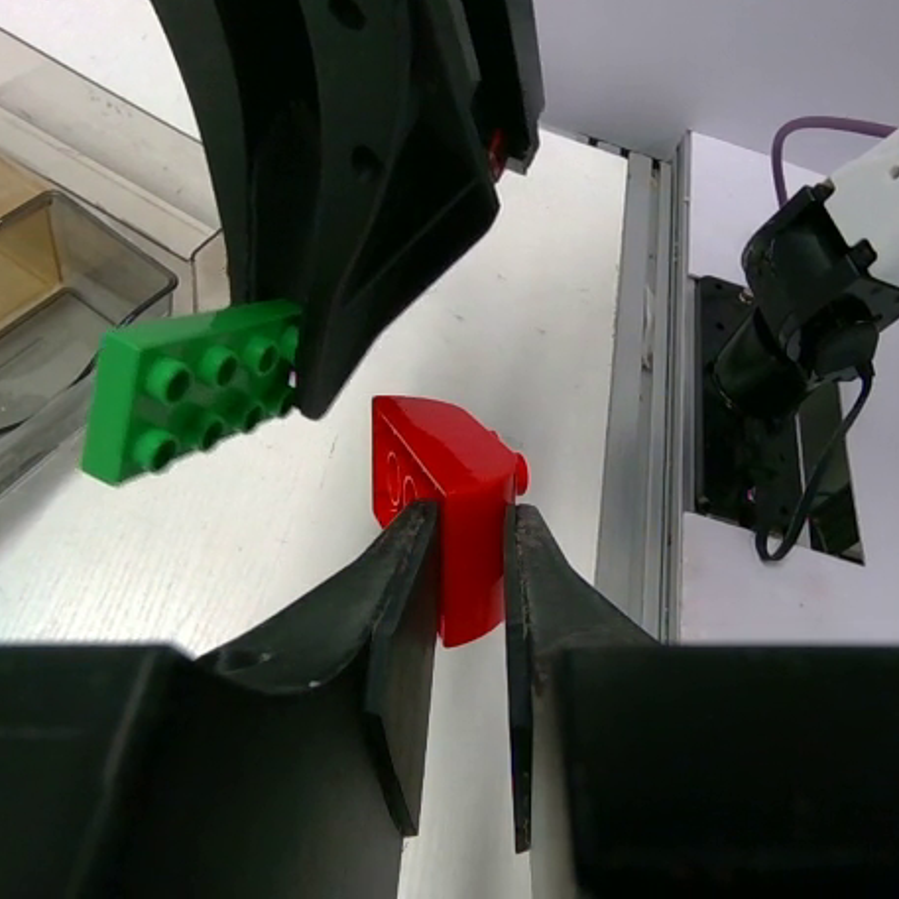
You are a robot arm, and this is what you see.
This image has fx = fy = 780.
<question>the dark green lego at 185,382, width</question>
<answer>It measures about 3.0 cm.</answer>
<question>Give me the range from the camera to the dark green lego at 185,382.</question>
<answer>Roughly 15.8 cm from the viewpoint.</answer>
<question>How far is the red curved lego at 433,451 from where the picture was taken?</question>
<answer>Its depth is about 15.3 cm.</answer>
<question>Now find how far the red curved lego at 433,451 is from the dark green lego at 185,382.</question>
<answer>I get 5.4 cm.</answer>
